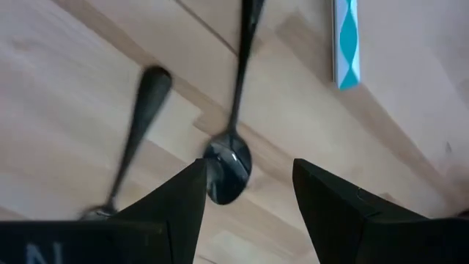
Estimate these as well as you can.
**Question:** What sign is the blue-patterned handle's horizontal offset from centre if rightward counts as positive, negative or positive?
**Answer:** positive

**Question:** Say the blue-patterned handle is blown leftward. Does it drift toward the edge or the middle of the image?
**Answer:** the middle

